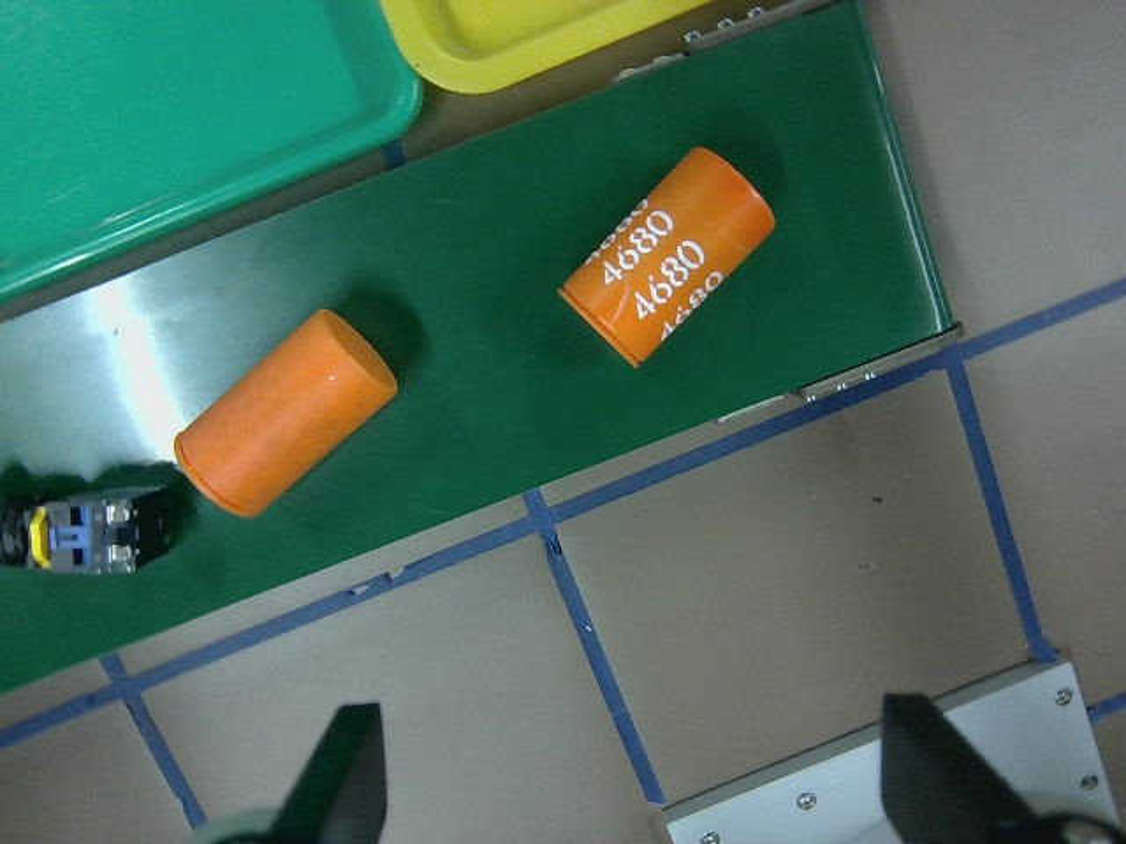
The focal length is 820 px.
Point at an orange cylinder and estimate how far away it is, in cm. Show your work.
Location: (322, 382)
Endpoints: (201, 488), (367, 344)
Size in pixels = √((367 - 201)² + (488 - 344)²) = 220 px
Actual size ≈ 8.8 cm
Distance = focal length × actual size / size in pixels = 820 × 8.8 / 220 = 32.8 cm
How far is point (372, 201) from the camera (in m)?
0.34
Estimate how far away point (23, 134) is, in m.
0.39
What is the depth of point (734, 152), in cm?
34.5
